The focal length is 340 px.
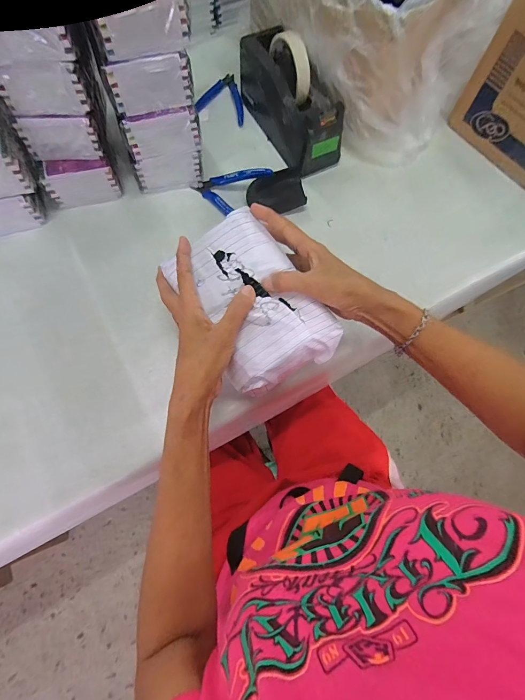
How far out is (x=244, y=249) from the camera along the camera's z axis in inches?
14.09

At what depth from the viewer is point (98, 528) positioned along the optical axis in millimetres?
1053

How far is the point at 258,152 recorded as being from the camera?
1.765 feet

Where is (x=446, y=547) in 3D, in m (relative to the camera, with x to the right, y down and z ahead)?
(0.124, 0.133, 0.230)

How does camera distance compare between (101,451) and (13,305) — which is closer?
(101,451)

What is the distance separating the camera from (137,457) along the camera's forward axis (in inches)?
15.63

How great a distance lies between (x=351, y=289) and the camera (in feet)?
1.111

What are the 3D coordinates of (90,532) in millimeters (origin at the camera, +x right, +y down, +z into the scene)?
(-523, 553, 1041)

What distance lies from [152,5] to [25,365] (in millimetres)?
408

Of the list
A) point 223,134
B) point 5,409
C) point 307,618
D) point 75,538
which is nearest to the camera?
point 307,618

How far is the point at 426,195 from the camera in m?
0.518

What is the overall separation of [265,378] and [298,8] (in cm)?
47.3

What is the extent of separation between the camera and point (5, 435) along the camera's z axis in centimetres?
39.2

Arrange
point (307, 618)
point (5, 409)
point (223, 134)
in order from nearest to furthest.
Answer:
point (307, 618) → point (5, 409) → point (223, 134)

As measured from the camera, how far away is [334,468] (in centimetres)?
51.4

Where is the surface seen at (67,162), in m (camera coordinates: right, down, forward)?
(-0.258, -0.248, 0.454)

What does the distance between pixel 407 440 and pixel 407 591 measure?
3.563 feet

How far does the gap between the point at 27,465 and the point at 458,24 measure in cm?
74.1

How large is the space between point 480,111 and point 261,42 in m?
0.338

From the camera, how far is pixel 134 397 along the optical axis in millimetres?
415

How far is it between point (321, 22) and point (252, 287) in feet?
1.172

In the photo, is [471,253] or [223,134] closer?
[471,253]

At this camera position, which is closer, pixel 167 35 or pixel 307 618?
pixel 307 618
